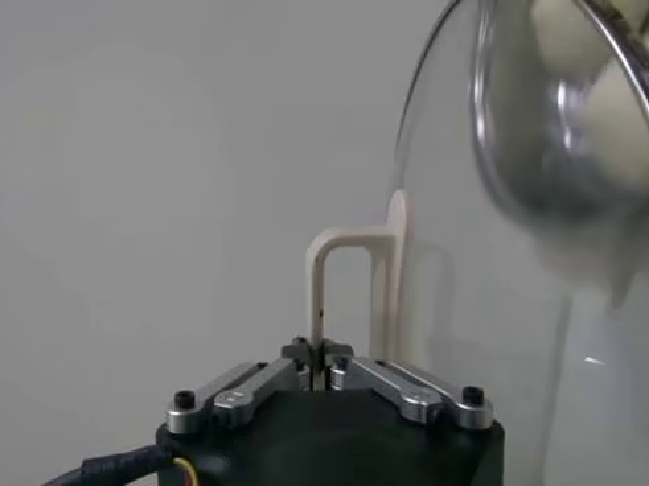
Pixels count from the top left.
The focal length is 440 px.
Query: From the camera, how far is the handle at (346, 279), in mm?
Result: 576 mm
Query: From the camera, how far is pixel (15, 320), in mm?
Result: 582 mm
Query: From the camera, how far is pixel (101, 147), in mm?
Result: 546 mm
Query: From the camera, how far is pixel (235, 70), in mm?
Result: 529 mm
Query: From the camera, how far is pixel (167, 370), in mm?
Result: 593 mm
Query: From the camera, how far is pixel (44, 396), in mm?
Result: 599 mm
